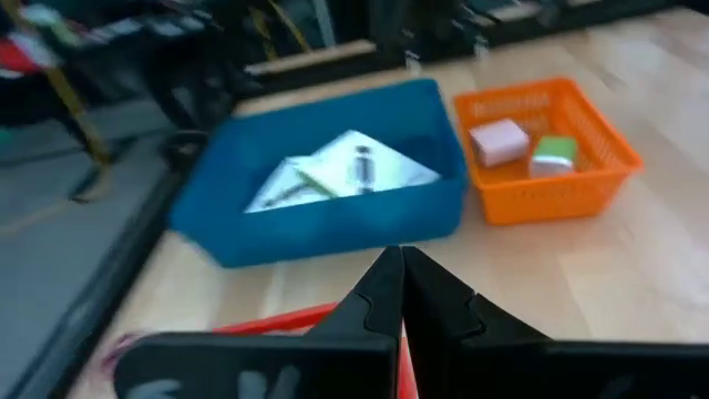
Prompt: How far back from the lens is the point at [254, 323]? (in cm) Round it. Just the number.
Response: 22

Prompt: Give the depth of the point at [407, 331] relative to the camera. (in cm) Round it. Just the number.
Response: 9

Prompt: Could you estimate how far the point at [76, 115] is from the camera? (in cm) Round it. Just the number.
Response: 199

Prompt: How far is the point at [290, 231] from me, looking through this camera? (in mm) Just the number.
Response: 300

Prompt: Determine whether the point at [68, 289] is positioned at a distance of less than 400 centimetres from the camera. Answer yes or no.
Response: yes

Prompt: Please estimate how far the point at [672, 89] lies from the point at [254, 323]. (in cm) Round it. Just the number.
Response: 49

